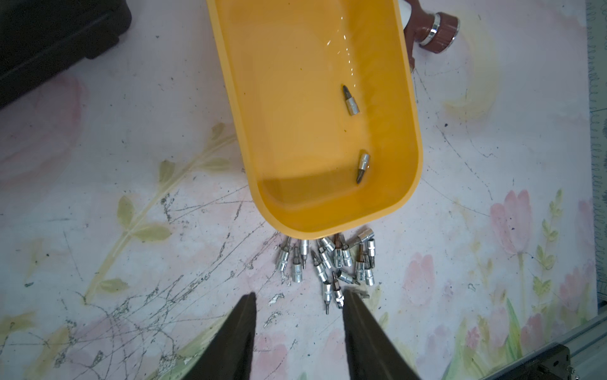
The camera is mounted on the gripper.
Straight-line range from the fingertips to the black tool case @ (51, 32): 21.8 centimeters.
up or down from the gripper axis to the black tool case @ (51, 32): Up.
